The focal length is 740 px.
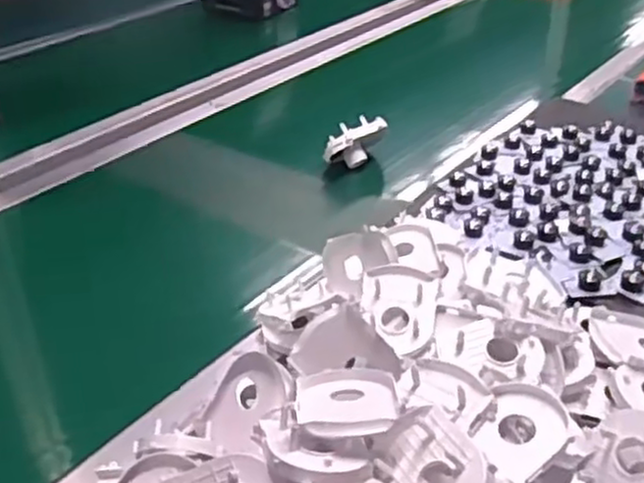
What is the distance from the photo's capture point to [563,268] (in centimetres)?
76.2

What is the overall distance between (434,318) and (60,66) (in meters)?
1.095

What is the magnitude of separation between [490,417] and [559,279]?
0.938 feet

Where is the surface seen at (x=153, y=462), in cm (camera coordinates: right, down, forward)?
(-10.9, 14.3, 46.9)

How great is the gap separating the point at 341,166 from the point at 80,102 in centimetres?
75.2

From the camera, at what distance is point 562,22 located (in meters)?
2.171

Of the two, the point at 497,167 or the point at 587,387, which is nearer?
the point at 587,387

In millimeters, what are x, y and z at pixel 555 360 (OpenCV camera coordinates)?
(185, 95, 604)

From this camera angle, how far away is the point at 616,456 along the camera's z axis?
0.524m

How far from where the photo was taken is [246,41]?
5.037 ft

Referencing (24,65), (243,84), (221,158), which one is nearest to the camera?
(221,158)

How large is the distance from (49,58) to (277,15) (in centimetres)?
47.3

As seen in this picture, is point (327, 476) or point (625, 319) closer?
point (327, 476)

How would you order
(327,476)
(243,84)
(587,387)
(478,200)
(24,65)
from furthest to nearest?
(24,65)
(243,84)
(478,200)
(587,387)
(327,476)

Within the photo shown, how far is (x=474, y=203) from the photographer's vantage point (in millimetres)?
862

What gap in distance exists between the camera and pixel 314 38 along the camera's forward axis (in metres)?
1.304

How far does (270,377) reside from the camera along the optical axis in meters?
0.572

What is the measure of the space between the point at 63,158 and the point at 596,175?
68.5cm

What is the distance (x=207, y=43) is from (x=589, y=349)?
3.698 feet

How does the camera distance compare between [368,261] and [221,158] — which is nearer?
[368,261]

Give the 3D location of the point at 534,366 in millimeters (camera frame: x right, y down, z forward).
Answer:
(163, 97, 584)

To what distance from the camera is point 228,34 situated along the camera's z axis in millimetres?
1532

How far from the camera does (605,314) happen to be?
2.223 feet
